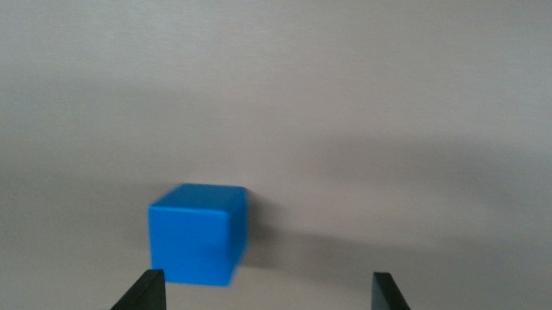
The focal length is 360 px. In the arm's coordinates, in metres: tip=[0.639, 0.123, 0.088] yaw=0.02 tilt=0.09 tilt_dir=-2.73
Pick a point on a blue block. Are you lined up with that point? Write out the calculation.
Blue block: pixel (197, 234)
Spot straight below the gripper: (290, 214)
Error right in the picture ≈ -0.050 m
Error up in the picture ≈ 0.006 m (as if seen from straight overhead; perspective puts the point's pixel below the landing spot)
Picture right, in the arm's axes = (cos(yaw), sin(yaw)) = (cos(0.02), sin(0.02)) = (1.000, 0.020)
Picture up, in the arm's axes = (-sin(yaw), cos(yaw)) = (-0.020, 1.000)
Move = error right × picture right + error up × picture up = -0.050 × (1.000, 0.020) + 0.006 × (-0.020, 1.000) = (-0.050, 0.005) m
Goal = tip + move = (0.639, 0.123) + (-0.050, 0.005) = (0.589, 0.128) m
Distance to move = √((-0.050)² + 0.005²) = 0.050 m
Lined up (within 0.02 m)? 0.050 ≥ 0.02, so no
